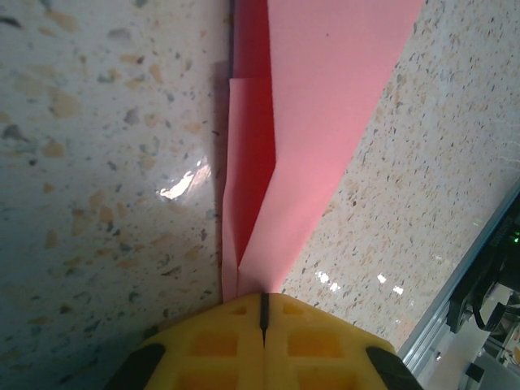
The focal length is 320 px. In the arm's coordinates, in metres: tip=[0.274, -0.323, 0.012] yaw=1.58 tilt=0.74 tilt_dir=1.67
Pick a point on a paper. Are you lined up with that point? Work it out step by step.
Paper: pixel (326, 54)
Going straight down, the gripper lands at: (258, 306)
Gap right in the picture ≈ 0.020 m
Gap up in the picture ≈ 0.070 m
Picture right, in the arm's axes = (cos(yaw), sin(yaw)) = (cos(1.58), sin(1.58)) = (-0.009, 1.000)
Picture up, in the arm's axes = (-sin(yaw), cos(yaw)) = (-1.000, -0.009)
Move = gap right * picture right + gap up * picture up = 0.020 * (-0.009, 1.000) + 0.070 * (-1.000, -0.009) = (-0.070, 0.019) m
New position = tip + move = (0.274, -0.323) + (-0.070, 0.019) = (0.204, -0.304) m
Distance to move = sqrt((-0.070)^2 + 0.019^2) = 0.073 m
Lined up (within 0.02 m)? 0.073 >= 0.02, so no
